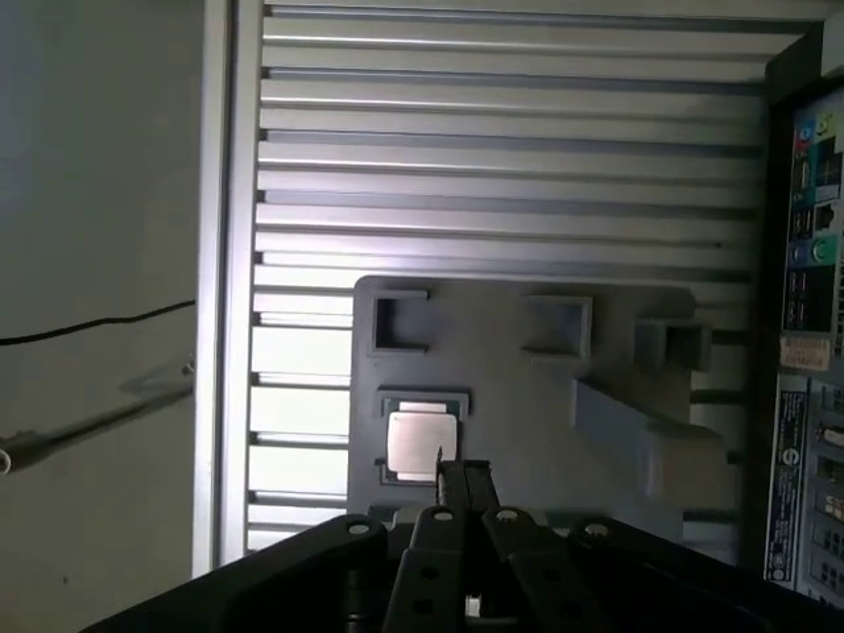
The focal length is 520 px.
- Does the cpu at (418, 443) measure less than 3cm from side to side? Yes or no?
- No.
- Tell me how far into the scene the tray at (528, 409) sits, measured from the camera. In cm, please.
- 33.3cm.
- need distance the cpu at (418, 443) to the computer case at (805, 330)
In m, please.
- 0.234m.
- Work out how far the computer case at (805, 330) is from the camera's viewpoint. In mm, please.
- 296mm.
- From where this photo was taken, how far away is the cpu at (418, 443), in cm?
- 32.0cm.
